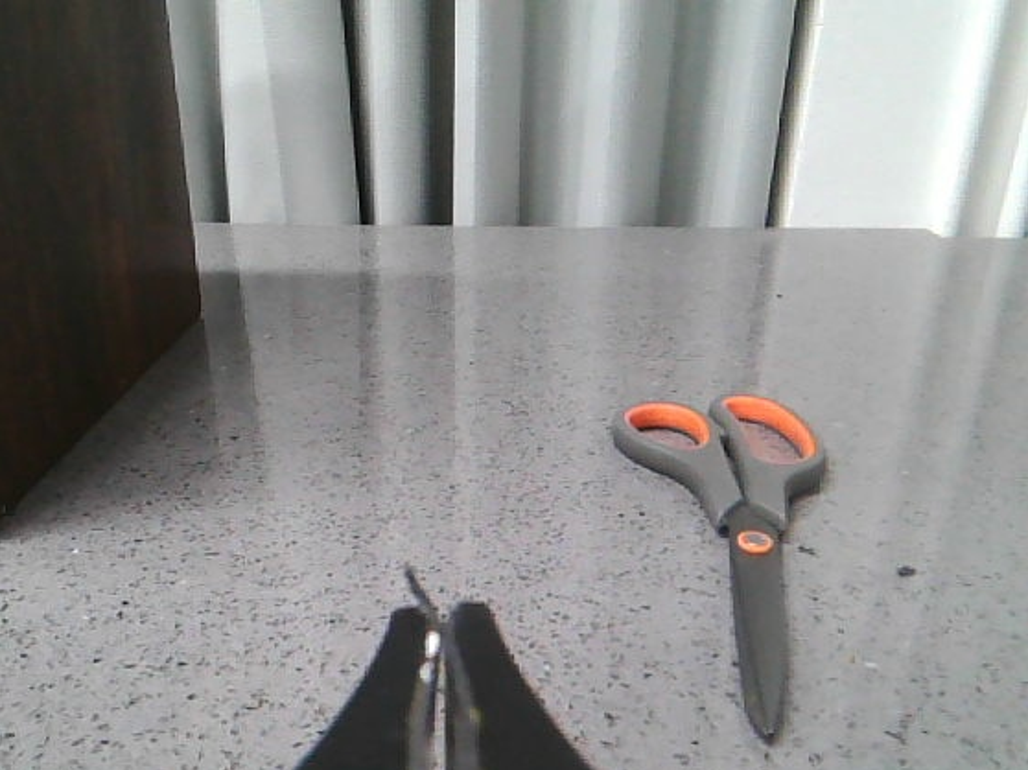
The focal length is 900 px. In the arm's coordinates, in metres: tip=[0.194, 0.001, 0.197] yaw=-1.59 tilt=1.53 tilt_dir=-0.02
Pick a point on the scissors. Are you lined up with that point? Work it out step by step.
Scissors: pixel (745, 487)
Going straight down, the gripper lands: below the picture
Offset right in the picture ≈ 0.102 m
Offset up in the picture ≈ 0.188 m
Picture right, in the arm's axes = (cos(yaw), sin(yaw)) = (cos(-1.59), sin(-1.59)) = (-0.019, -1.000)
Picture up, in the arm's axes = (-sin(yaw), cos(yaw)) = (1.000, -0.019)
Move = offset right × picture right + offset up × picture up = 0.102 × (-0.019, -1.000) + 0.188 × (1.000, -0.019) = (0.186, -0.106) m
Target = tip + move = (0.194, 0.001) + (0.186, -0.106) = (0.380, -0.105) m
Length of the move = √(0.186² + (-0.106)²) = 0.214 m
Lined up (within 0.02 m)? 0.214 ≥ 0.02, so no
